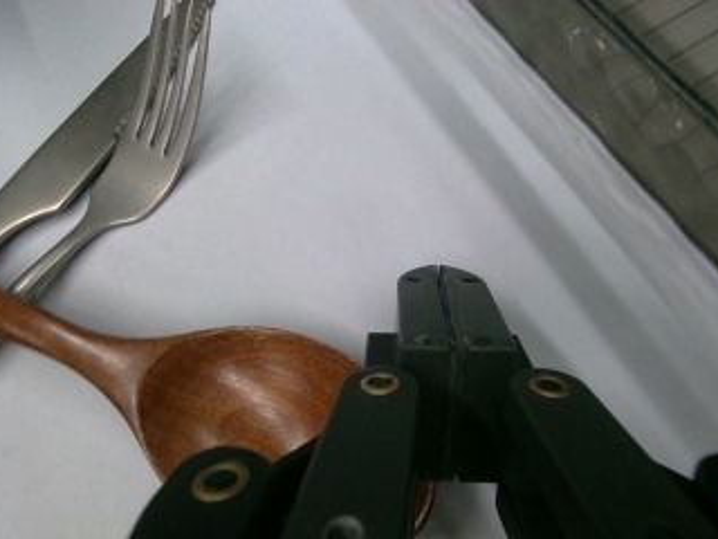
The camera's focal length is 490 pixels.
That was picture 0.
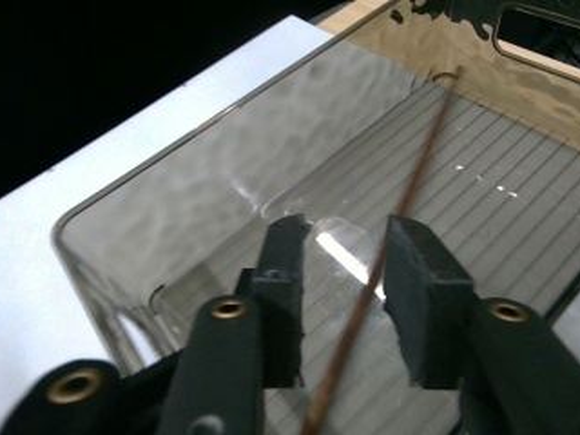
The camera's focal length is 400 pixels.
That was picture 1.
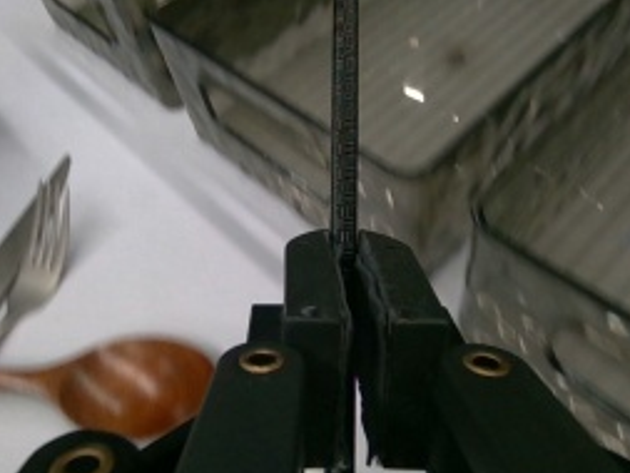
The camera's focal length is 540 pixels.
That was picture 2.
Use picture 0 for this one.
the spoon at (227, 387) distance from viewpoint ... 11 cm.
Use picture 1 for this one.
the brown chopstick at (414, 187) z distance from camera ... 23 cm.
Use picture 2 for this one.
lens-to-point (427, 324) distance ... 7 cm.
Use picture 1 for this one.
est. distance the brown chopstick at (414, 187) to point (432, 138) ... 4 cm.
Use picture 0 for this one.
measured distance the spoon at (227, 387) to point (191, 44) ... 11 cm.
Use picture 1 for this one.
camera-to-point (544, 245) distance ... 20 cm.
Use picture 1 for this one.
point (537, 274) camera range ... 19 cm.
